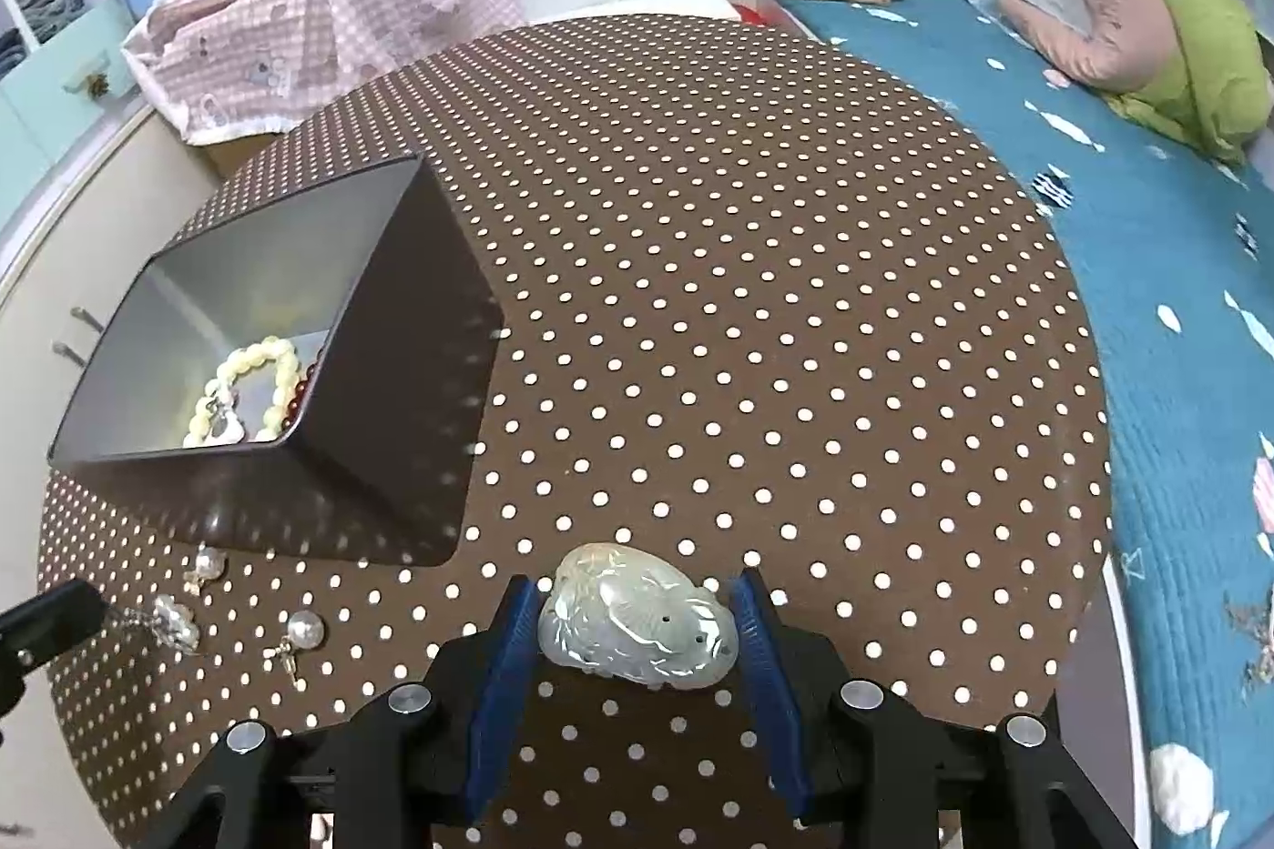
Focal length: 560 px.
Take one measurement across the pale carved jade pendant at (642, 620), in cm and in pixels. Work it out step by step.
Actual size: about 2.8 cm
Endpoints: (627, 680), (659, 558)
Apparent size = sqrt((659 - 627)^2 + (680 - 558)^2) = 126 px
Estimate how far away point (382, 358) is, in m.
0.115
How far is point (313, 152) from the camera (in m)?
0.307
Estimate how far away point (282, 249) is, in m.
0.159
